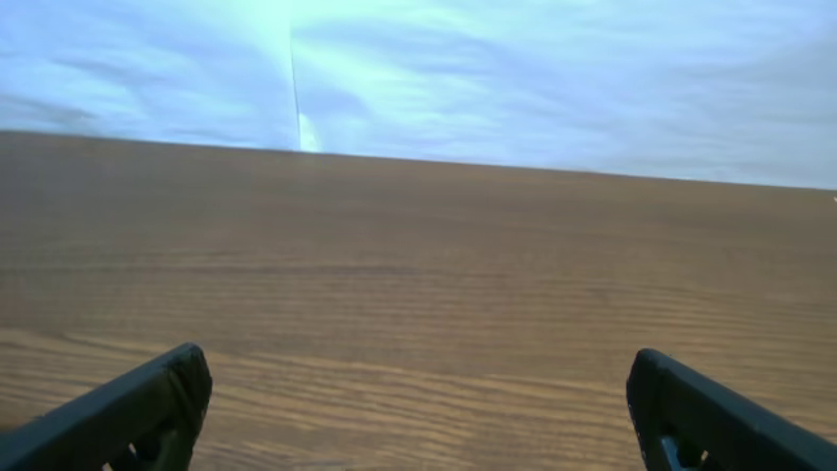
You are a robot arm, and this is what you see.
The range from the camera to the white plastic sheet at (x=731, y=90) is 55 cm.
